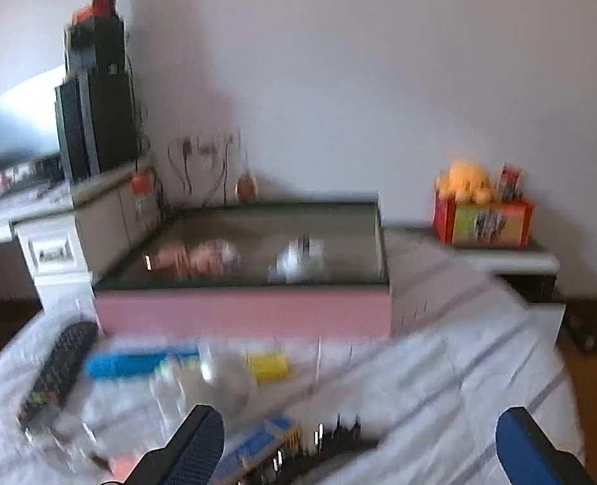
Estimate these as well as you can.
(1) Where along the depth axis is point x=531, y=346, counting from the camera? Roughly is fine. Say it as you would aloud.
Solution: Twenty-eight centimetres.
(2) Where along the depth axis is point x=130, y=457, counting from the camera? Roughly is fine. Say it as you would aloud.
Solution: Twenty-one centimetres.
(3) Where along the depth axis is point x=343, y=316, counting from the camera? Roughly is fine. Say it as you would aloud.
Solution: Thirty-one centimetres.
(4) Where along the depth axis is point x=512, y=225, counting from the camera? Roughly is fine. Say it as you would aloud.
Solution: One hundred twenty centimetres.
